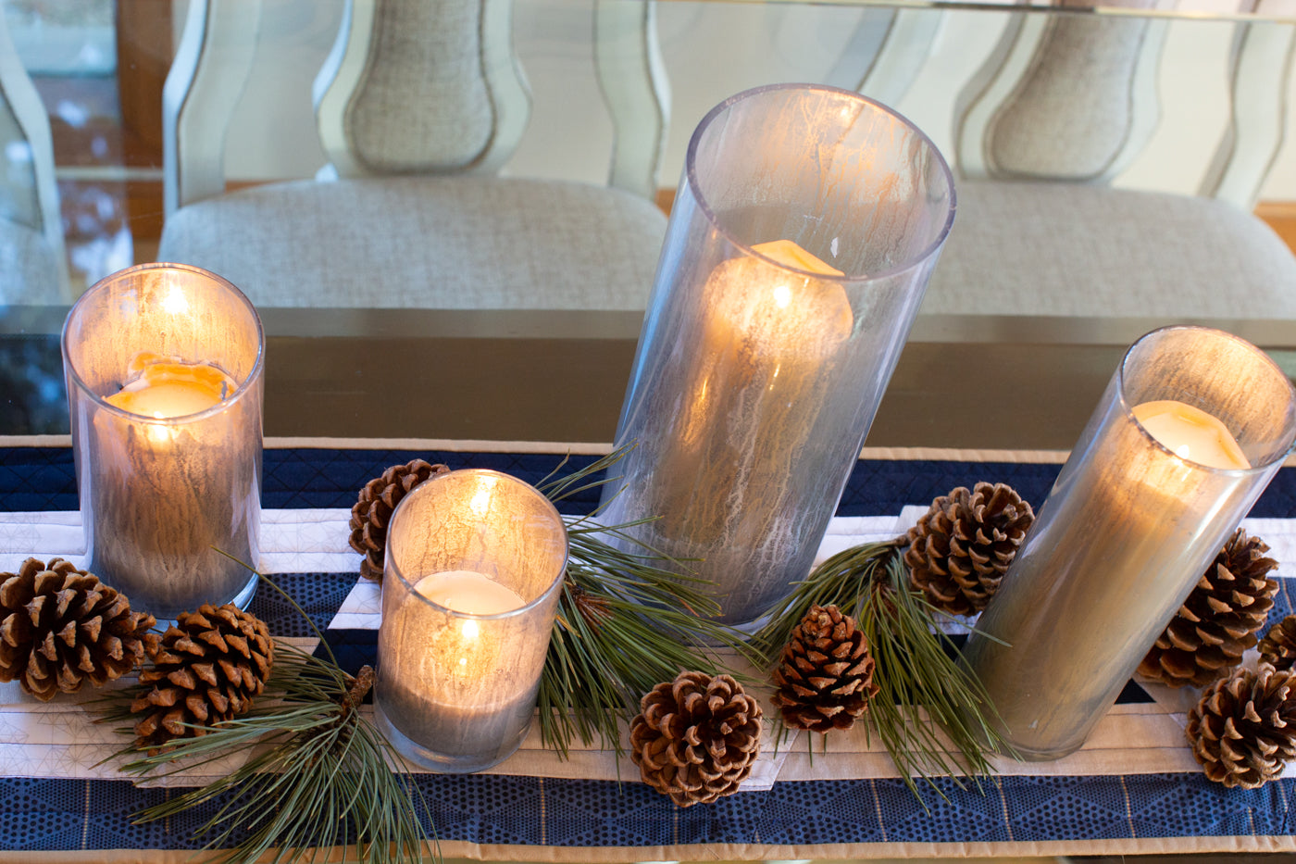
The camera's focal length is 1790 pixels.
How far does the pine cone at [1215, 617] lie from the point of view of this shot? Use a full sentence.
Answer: The pine cone at [1215, 617] has a depth from the camera of 79.6 cm.
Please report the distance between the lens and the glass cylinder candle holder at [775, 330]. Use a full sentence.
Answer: The glass cylinder candle holder at [775, 330] lies at roughly 68.7 cm from the camera.
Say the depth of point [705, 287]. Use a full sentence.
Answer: From the look of it, point [705, 287] is 69.6 cm from the camera.
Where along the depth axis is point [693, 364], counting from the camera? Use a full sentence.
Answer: From where the picture was taken, point [693, 364] is about 71.5 cm away.
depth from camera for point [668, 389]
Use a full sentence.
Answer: The estimated depth of point [668, 389] from the camera is 73.0 cm.
